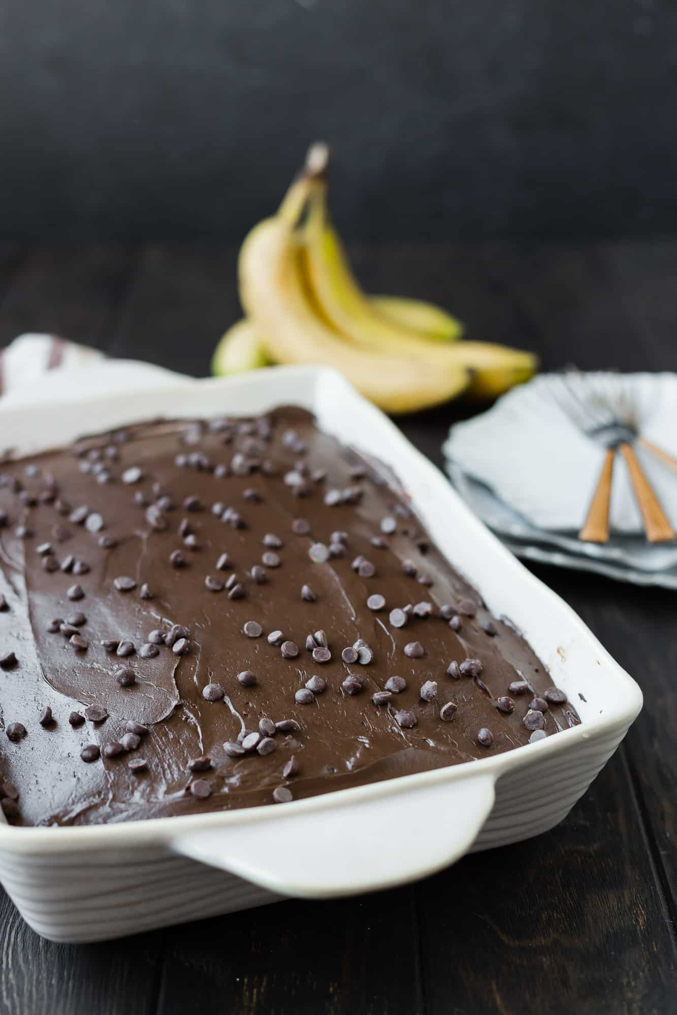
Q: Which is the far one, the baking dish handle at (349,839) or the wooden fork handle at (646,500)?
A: wooden fork handle
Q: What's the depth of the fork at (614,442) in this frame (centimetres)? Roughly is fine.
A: 83
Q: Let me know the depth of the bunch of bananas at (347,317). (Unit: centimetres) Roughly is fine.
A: 98
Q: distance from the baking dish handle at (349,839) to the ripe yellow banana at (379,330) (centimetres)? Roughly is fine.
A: 50
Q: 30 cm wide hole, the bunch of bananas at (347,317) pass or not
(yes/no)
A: Yes
